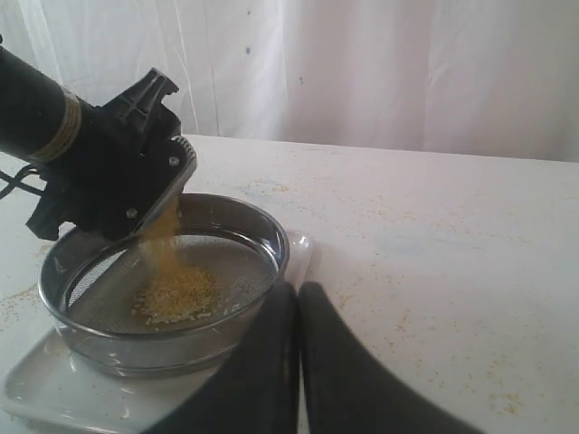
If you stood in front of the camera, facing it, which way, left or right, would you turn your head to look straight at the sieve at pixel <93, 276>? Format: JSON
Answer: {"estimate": "right"}
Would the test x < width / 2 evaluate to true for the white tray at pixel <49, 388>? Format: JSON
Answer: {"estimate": "yes"}
